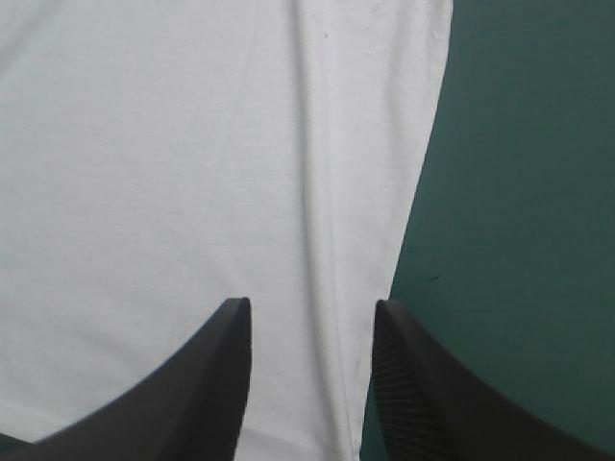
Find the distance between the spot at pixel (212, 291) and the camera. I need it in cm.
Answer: 33.2 centimeters.
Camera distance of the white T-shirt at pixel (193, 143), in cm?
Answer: 34.6 centimeters.
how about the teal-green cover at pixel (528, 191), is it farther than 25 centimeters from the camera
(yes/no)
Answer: Yes.
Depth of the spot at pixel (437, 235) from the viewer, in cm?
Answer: 31.9 centimeters.
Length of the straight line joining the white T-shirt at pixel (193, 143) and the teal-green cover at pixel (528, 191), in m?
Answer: 0.234 meters.
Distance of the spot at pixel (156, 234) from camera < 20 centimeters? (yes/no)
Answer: No.
